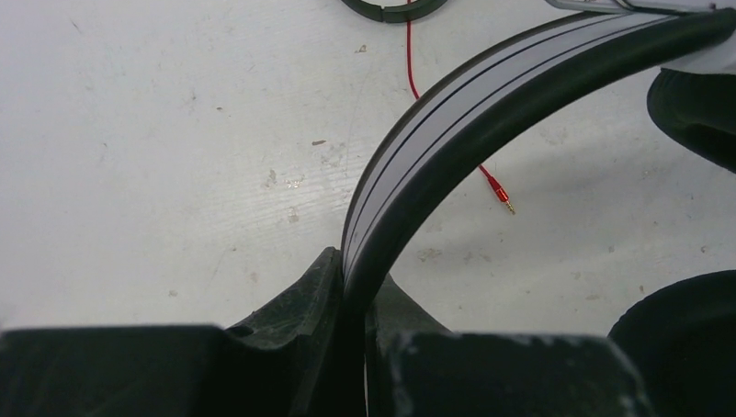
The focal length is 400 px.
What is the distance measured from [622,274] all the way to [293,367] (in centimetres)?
37.7

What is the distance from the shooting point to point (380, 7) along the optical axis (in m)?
0.340

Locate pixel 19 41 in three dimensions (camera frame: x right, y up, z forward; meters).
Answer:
(-0.332, 0.159, 0.377)

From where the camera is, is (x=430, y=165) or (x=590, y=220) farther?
(x=590, y=220)

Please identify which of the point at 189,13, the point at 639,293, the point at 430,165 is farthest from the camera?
the point at 189,13

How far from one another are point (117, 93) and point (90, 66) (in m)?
0.037

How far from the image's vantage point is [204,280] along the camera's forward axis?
0.365 meters

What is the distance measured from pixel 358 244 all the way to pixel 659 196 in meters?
0.357

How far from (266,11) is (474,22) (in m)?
0.189

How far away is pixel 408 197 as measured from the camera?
0.081 meters

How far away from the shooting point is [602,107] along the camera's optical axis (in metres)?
0.346

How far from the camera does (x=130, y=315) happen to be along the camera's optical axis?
1.209 ft

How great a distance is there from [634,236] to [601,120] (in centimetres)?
10.5

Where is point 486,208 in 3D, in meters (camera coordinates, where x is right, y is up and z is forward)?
(0.105, 0.000, 0.351)

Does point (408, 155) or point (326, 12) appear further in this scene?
point (326, 12)

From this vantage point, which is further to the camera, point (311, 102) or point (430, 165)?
point (311, 102)

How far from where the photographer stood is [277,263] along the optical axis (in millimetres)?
361

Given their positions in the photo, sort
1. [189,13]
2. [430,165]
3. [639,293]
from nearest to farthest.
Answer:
[430,165] → [639,293] → [189,13]

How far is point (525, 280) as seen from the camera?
0.348m

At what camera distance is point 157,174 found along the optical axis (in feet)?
1.208

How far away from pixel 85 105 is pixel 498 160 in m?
0.386

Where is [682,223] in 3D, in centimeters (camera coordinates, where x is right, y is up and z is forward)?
(27.2, -1.3, 34.1)

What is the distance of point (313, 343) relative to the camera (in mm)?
68
